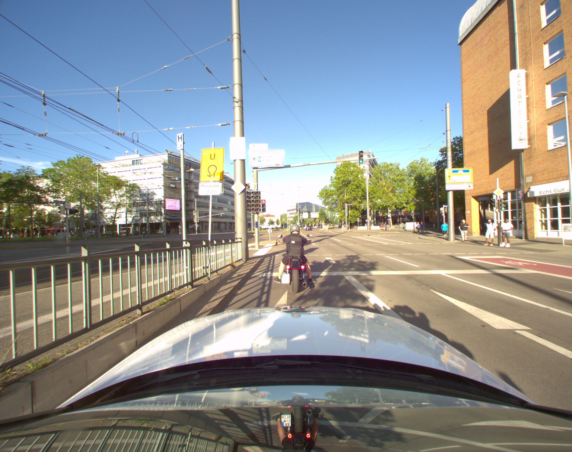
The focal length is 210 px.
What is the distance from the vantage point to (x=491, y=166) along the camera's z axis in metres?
18.7

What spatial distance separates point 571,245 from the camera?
39.4ft

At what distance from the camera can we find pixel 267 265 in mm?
8260

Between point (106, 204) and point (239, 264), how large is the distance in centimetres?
5855

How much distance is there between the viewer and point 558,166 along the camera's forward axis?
13.9 metres

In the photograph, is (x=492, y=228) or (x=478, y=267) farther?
(x=492, y=228)

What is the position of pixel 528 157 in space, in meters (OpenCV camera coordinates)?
(17.49, -4.82, 15.67)

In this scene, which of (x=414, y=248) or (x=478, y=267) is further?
(x=414, y=248)

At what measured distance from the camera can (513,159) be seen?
1686cm

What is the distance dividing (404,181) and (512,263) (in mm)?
61719

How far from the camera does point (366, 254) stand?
11225 millimetres

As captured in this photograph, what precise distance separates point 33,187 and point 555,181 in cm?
6921

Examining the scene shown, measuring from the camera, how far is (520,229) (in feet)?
54.8

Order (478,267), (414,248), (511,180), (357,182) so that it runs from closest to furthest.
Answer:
1. (478,267)
2. (414,248)
3. (511,180)
4. (357,182)

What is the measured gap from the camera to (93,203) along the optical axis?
50.8m

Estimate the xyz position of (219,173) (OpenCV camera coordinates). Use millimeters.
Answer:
(-1827, -1290, 5502)

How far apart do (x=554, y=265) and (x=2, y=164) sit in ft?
120

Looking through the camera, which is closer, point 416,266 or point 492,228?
point 416,266

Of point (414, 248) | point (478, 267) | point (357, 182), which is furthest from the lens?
point (357, 182)

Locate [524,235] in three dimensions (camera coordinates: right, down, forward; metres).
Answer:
(17.52, 0.79, 15.98)

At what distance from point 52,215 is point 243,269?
10133 centimetres

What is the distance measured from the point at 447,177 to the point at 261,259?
17.7 meters

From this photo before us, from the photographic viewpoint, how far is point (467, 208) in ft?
70.3
